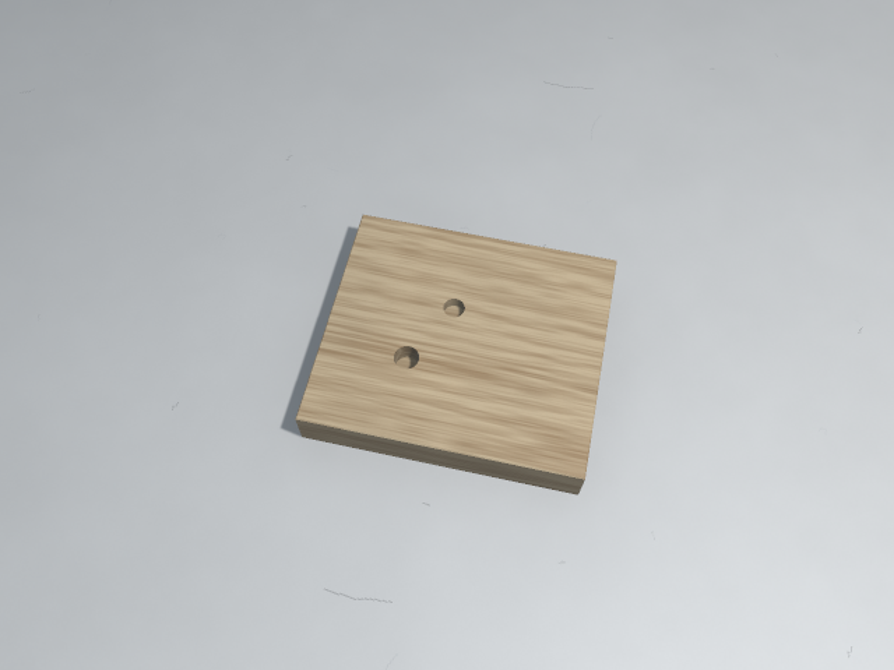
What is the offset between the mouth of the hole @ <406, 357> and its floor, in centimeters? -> 0.9
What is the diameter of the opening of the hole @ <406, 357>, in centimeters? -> 1.0
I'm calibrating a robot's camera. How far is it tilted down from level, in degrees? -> 61
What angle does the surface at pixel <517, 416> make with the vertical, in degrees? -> 90
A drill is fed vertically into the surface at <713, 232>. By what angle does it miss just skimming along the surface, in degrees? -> 90
